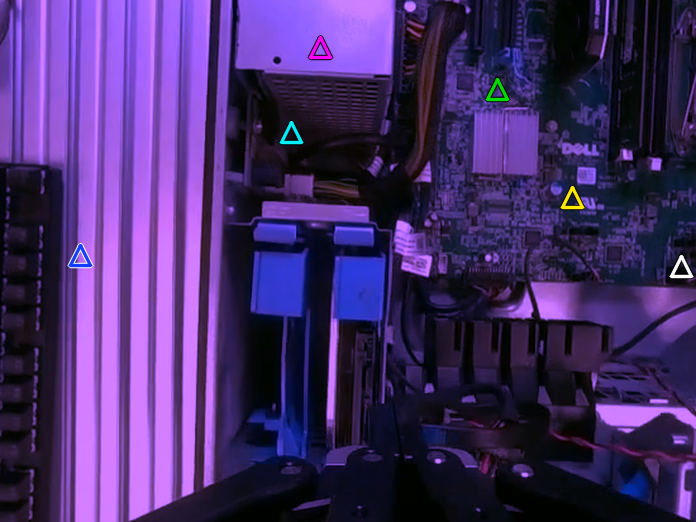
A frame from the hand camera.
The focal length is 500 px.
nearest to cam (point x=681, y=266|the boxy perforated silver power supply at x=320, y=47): the boxy perforated silver power supply at x=320, y=47
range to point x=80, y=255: 0.371 metres
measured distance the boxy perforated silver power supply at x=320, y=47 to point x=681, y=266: 0.298 metres
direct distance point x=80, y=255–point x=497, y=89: 0.325 metres
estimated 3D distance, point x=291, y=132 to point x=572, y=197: 0.202 metres
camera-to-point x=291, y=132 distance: 0.276 metres
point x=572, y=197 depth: 0.344 metres
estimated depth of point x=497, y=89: 0.343 metres
